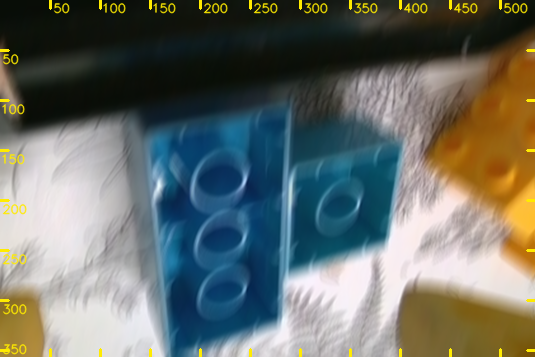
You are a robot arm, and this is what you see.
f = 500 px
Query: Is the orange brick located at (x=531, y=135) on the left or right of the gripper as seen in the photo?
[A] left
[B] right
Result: [B] right
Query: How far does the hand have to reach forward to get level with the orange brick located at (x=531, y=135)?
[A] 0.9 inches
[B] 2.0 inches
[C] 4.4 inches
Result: [B] 2.0 inches
